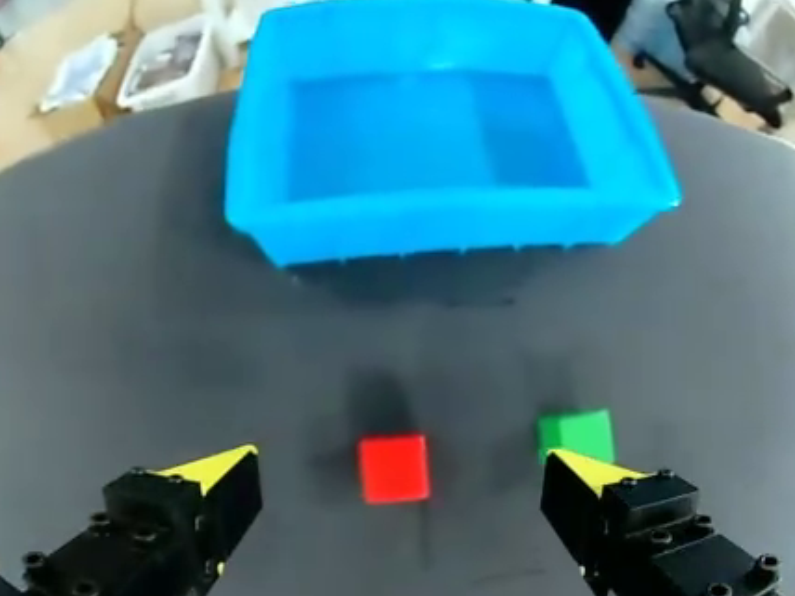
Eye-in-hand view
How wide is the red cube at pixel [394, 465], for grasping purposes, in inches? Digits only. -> 1.3
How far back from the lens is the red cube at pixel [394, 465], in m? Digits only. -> 0.172
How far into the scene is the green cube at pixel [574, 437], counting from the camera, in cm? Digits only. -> 17.7
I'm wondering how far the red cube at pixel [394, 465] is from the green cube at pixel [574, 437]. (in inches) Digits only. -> 3.6
